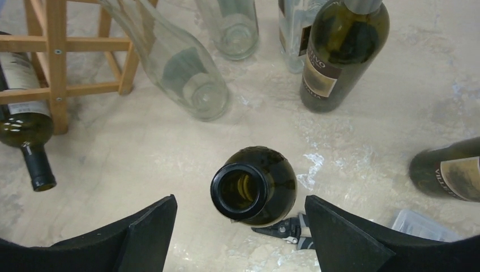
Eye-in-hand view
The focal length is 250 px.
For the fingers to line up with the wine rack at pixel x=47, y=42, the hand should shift 24.5 cm to the left.
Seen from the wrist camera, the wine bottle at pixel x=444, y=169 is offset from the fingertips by 24.2 cm to the right.
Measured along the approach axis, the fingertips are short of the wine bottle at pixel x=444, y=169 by 10.3 cm.
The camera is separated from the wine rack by 30.8 cm.
